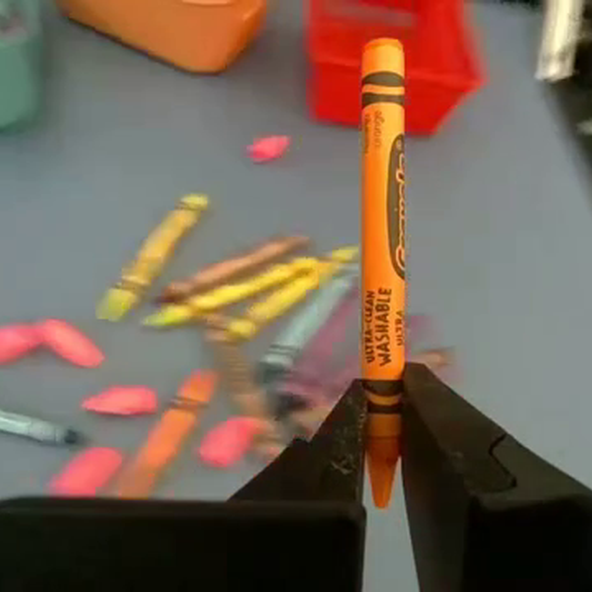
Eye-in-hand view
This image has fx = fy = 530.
how long the orange crayon seen at (380, 247) in real life
[1] 176 mm
[2] 84 mm
[2]
